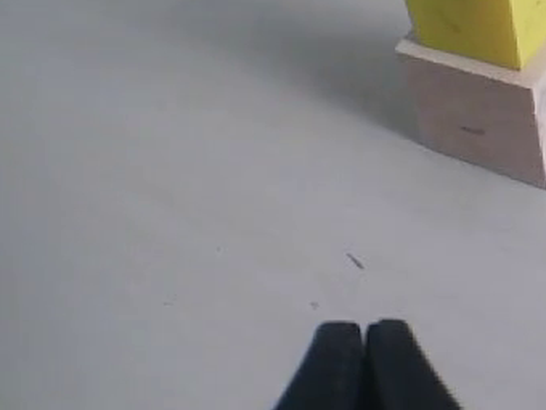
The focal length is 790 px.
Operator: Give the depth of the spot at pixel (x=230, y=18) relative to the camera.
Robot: 0.599 m
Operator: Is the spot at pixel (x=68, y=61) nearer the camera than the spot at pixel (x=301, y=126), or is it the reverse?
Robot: the spot at pixel (x=301, y=126)
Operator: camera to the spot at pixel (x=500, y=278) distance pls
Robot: 0.386 m
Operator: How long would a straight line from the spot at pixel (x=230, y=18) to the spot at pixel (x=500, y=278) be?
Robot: 0.313 m
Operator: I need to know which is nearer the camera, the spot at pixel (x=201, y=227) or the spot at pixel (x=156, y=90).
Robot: the spot at pixel (x=201, y=227)
